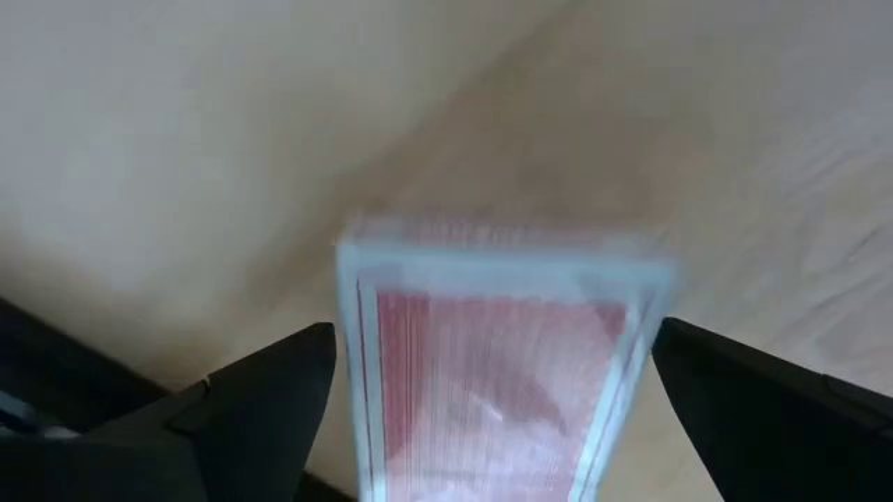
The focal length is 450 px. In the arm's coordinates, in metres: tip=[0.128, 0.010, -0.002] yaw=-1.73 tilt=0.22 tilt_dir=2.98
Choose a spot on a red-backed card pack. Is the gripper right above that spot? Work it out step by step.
Red-backed card pack: pixel (504, 314)
Spot straight below the gripper: (491, 334)
Offset right in the image ~ 0.001 m
Offset up in the image ~ 0.010 m
Image right, in the arm's axes = (cos(yaw), sin(yaw)) = (cos(-1.73), sin(-1.73)) = (-0.159, -0.987)
Image up, in the arm's axes = (-sin(yaw), cos(yaw)) = (0.987, -0.159)
Move = offset right * image right + offset up * image up = 0.001 * (-0.159, -0.987) + 0.010 * (0.987, -0.159) = (0.010, -0.003) m
New position = tip + move = (0.128, 0.010) + (0.010, -0.003) = (0.138, 0.007) m
Length of the move = sqrt(0.010**2 + (-0.003)**2) = 0.010 m
Lined up (within 0.02 m)? 0.010 < 0.02, so yes
